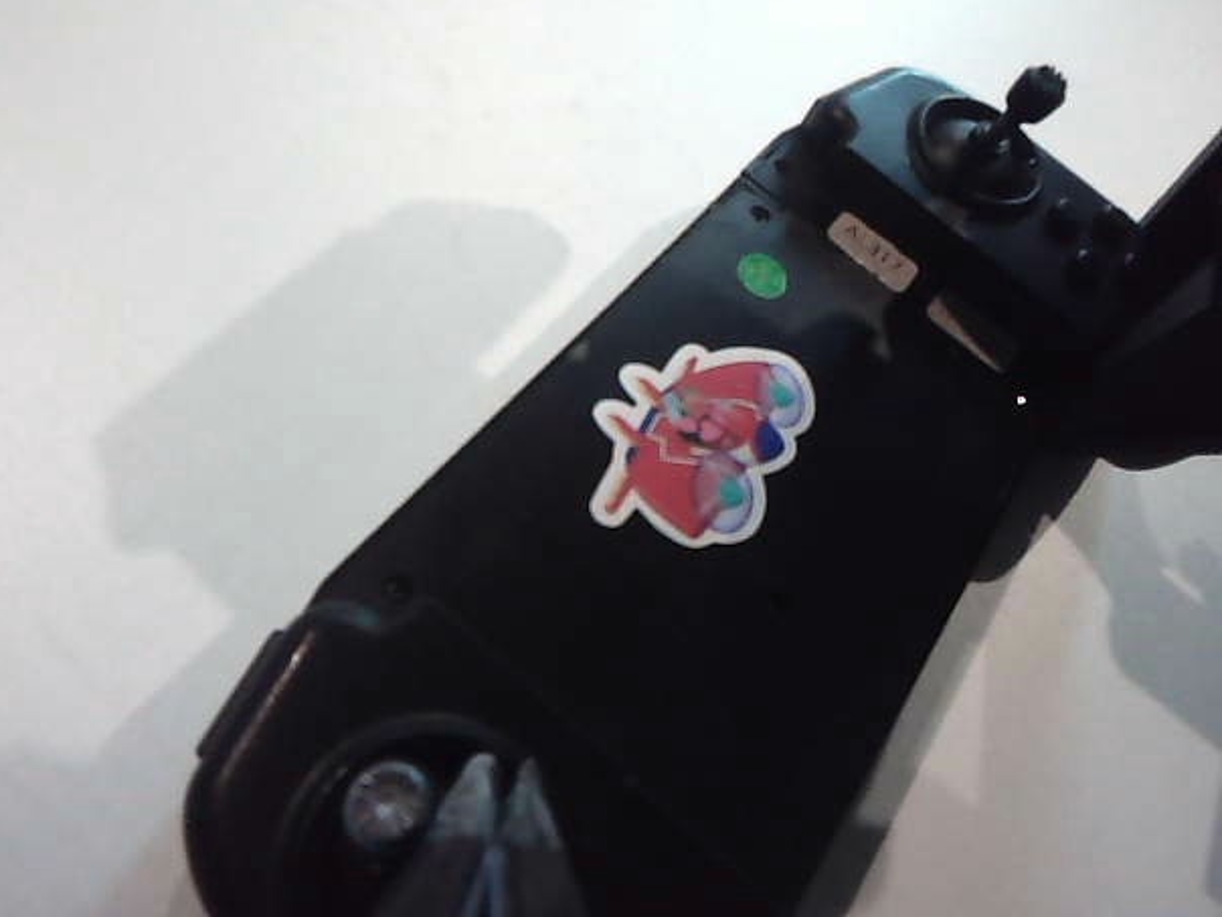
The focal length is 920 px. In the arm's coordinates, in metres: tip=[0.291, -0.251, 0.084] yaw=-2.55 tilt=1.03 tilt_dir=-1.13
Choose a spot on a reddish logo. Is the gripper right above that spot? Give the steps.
Reddish logo: at (711, 422)
Going straight down, the gripper lands at: (437, 848)
Gap right in the picture ≈ 0.038 m
Gap up in the picture ≈ 0.067 m
Picture right, in the arm's axes = (cos(yaw), sin(yaw)) = (cos(-2.55), sin(-2.55)) = (-0.830, -0.558)
Picture up, in the arm's axes = (-sin(yaw), cos(yaw)) = (0.558, -0.830)
Move = gap right × picture right + gap up × picture up = 0.038 × (-0.830, -0.558) + 0.067 × (0.558, -0.830) = (0.006, -0.077) m
Goal = tip + move = (0.291, -0.251) + (0.006, -0.077) = (0.297, -0.328) m
Length of the move = √(0.006² + (-0.077)²) = 0.077 m
Lined up (within 0.02 m)? 0.077 ≥ 0.02, so no
